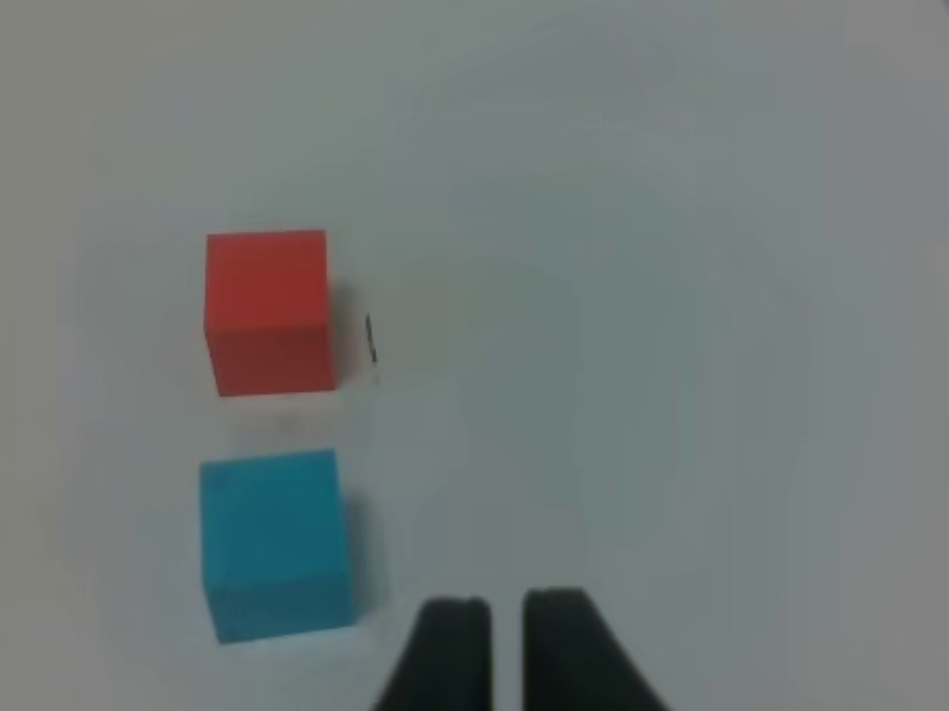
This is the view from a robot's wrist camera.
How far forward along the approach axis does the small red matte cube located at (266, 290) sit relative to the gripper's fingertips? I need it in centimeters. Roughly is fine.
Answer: 27 cm.
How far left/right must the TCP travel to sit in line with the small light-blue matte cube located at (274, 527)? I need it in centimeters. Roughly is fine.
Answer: Left: 5 cm.
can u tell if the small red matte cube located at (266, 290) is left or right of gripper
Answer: Left.
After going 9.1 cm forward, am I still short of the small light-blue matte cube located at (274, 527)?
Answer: Yes.
